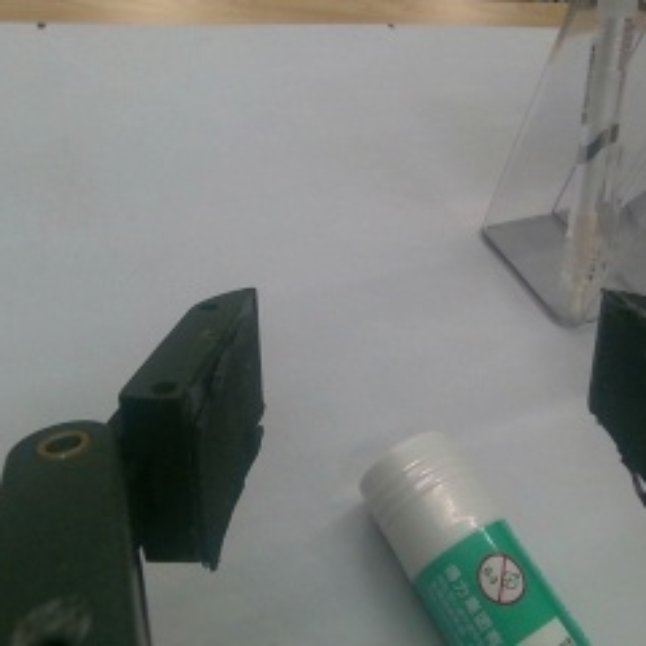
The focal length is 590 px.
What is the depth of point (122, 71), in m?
0.28
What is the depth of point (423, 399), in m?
0.18
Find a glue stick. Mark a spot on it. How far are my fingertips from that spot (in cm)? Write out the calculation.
Where the fingertips would meet: pixel (420, 333), depth ≈ 11.2 cm
Glue stick: pixel (488, 598), depth ≈ 11.8 cm
Ahead = object depth - fingertip depth = 11.8 - 11.2 = 0.6 cm
Right of the fingertips ≈ 1.4 cm
Down from the fingertips ≈ 5.4 cm
Straight-line distance = √(ahead² + right² + down²) = √(0.6² + 1.4² + 5.4²) = 5.6 cm
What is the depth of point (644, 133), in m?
0.17
